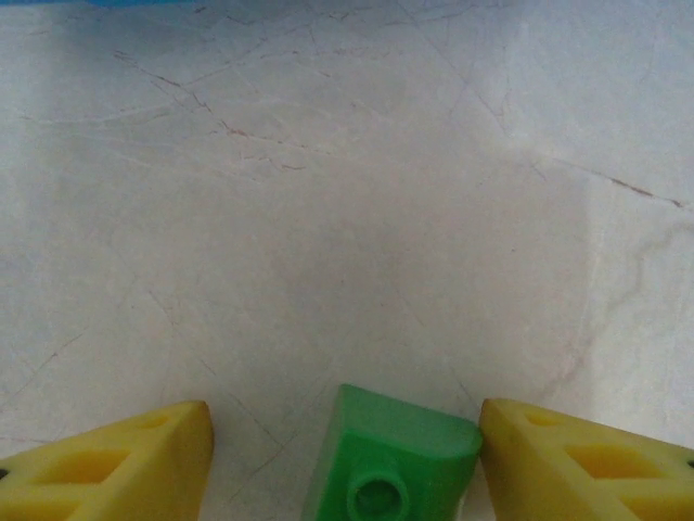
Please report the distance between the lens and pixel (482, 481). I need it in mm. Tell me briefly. From where the picture was taken, pixel (482, 481) is about 95 mm away.
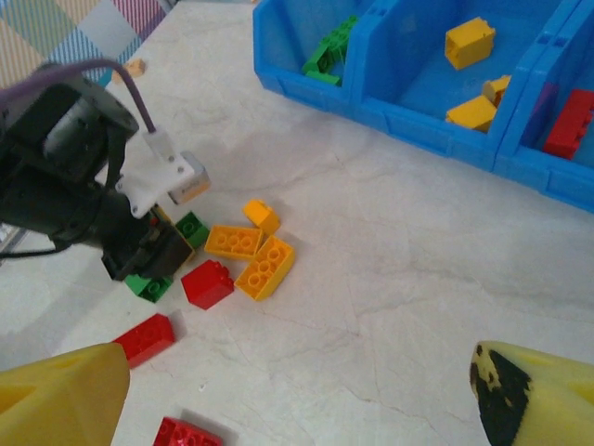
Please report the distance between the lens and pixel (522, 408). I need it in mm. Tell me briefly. From where the picture was taken, pixel (522, 408) is about 73 mm away.
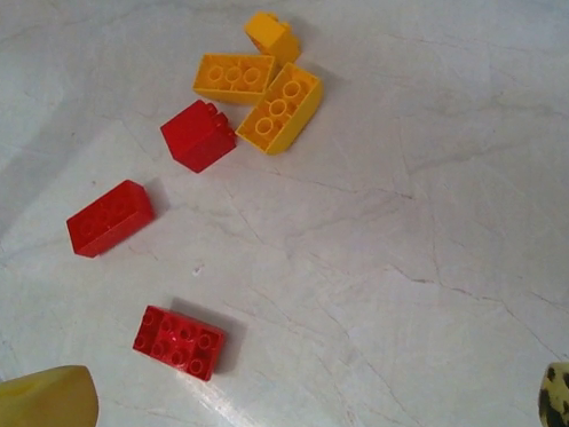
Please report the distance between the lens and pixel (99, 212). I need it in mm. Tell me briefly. From where the picture was taken, pixel (99, 212) is about 352 mm away.
